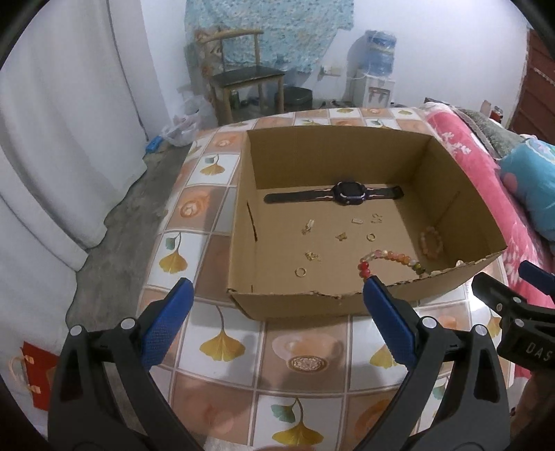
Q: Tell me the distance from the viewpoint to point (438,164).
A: 26.2 centimeters
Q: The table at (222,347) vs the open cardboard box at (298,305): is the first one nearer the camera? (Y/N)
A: N
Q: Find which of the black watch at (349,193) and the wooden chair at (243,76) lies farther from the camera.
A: the wooden chair
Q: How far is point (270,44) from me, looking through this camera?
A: 128.1 centimeters
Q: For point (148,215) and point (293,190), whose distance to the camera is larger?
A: point (148,215)
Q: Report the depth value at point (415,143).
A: 28.0 centimeters
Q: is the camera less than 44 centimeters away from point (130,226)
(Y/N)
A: N
